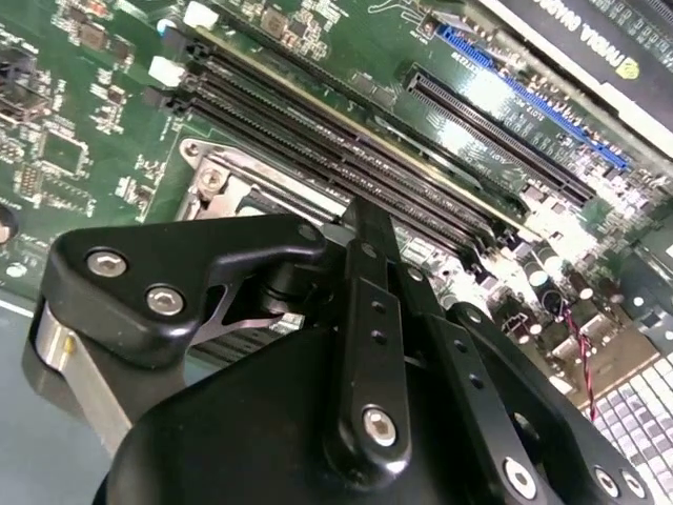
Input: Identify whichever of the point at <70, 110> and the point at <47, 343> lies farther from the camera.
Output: The point at <70, 110>.
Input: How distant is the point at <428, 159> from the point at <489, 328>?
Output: Around 62 millimeters.
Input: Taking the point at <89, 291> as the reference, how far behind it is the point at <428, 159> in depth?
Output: Around 79 millimeters.
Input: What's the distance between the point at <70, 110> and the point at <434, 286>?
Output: Around 172 millimeters.
